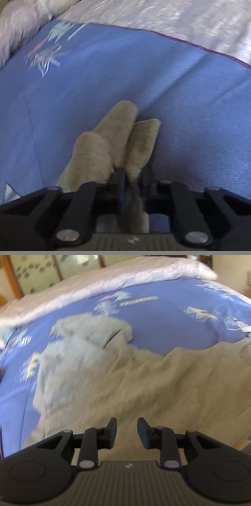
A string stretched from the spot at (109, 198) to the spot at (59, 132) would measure 216 millimeters.
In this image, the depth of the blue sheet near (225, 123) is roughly 158 millimeters.
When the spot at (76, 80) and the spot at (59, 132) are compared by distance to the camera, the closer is the spot at (59, 132).
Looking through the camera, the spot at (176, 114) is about 192 millimeters away.
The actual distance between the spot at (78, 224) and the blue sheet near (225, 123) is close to 137 millimeters.
